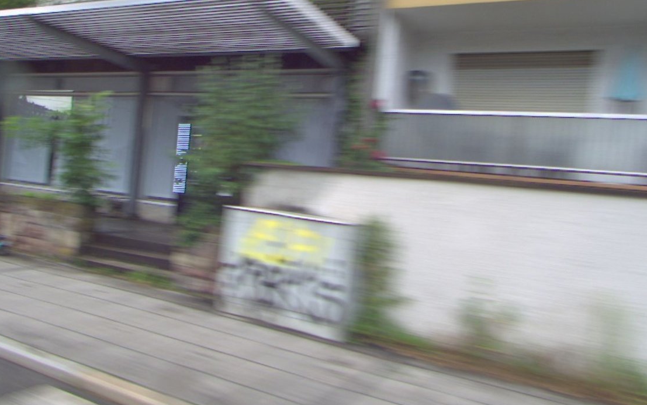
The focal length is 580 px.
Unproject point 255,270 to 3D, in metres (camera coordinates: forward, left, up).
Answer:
(6.14, 0.73, -0.70)

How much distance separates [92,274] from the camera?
295 inches

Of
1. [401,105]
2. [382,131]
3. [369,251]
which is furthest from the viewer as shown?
[401,105]

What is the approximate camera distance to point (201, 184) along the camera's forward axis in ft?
23.6

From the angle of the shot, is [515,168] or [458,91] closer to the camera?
[515,168]

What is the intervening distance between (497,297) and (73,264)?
565 centimetres

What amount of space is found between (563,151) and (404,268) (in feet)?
12.7

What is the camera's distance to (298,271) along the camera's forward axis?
5.92 metres

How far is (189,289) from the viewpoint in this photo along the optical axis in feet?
23.2

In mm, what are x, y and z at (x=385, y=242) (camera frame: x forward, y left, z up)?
(6007, -634, -398)

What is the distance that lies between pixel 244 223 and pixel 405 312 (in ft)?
6.33

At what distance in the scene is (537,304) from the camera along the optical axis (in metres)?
5.44

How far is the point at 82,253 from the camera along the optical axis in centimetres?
811

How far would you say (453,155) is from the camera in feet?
30.1

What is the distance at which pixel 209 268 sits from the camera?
6960 mm

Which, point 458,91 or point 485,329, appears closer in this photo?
point 485,329

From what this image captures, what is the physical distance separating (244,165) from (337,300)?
232cm

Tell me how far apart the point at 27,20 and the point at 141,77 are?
2458 mm

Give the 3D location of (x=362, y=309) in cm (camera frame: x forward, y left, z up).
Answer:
(611, -40, -109)

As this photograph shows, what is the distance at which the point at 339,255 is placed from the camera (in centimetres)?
570

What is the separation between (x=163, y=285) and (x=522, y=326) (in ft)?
13.8

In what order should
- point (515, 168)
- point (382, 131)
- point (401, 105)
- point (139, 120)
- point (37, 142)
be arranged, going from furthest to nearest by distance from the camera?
1. point (139, 120)
2. point (401, 105)
3. point (382, 131)
4. point (515, 168)
5. point (37, 142)

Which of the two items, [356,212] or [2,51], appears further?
[2,51]
